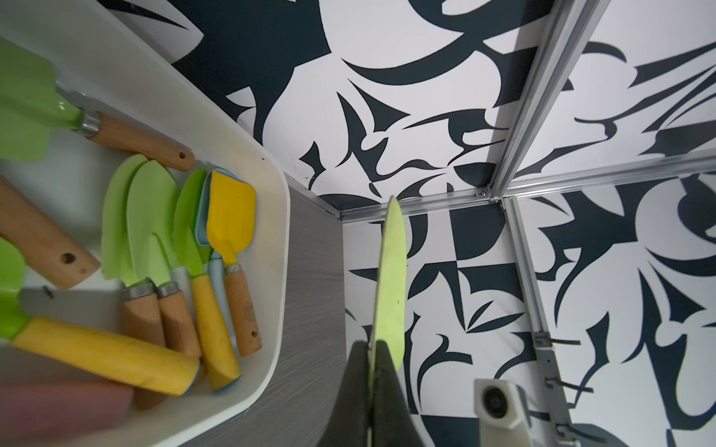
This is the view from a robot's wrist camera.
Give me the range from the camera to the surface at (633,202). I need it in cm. approximately 56.5 centimeters
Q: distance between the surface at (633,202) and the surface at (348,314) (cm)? approximately 72.9 centimeters
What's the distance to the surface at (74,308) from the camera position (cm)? approximately 17.2 centimeters
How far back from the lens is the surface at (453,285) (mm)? approximately 644 millimeters
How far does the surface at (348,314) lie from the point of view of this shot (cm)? approximately 70.7 centimeters
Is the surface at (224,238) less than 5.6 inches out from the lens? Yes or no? no
